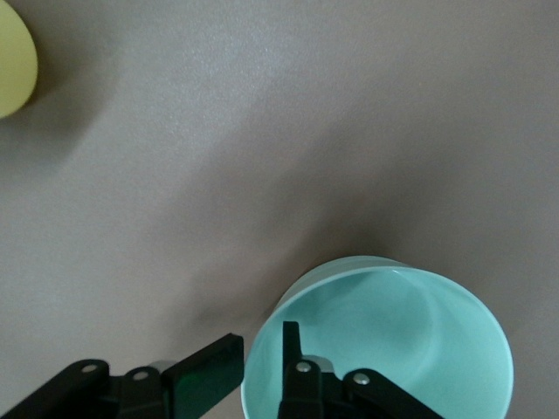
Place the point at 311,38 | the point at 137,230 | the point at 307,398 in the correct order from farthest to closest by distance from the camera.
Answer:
the point at 137,230, the point at 311,38, the point at 307,398

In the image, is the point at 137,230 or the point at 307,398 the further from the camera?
the point at 137,230

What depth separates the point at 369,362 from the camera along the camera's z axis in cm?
18.7

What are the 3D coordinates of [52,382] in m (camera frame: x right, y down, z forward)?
(-0.068, 0.050, 0.099)

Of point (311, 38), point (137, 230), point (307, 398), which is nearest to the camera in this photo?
point (307, 398)

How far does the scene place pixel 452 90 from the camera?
0.526 feet

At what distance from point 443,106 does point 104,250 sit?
0.608 feet

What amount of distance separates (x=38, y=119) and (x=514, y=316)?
27.2 centimetres

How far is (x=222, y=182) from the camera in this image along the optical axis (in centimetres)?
16.9

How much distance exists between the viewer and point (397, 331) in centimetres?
18.3

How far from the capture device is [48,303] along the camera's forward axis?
0.598 ft

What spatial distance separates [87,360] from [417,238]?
15.6 centimetres

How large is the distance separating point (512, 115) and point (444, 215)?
0.189 ft

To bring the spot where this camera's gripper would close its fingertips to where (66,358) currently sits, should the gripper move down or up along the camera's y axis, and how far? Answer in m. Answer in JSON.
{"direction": "down", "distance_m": 0.021}

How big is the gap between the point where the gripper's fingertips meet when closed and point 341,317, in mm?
47

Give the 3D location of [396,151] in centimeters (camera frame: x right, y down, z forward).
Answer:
(5.6, -3.1, 16.7)

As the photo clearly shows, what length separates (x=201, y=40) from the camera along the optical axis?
0.15 m

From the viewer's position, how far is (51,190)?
167mm

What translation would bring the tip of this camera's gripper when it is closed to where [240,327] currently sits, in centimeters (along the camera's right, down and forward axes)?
(-1.3, 0.2, 2.6)

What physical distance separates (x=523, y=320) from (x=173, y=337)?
0.20 meters

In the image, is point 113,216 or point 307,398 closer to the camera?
point 307,398

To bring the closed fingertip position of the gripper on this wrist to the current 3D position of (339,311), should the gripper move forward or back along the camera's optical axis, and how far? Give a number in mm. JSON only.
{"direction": "forward", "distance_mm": 19}

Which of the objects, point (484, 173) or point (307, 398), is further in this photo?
point (484, 173)

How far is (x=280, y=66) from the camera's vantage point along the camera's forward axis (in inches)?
6.12

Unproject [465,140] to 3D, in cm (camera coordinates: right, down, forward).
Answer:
(9.1, -3.6, 16.7)

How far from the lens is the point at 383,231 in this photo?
17.8 centimetres

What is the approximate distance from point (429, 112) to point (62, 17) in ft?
0.56
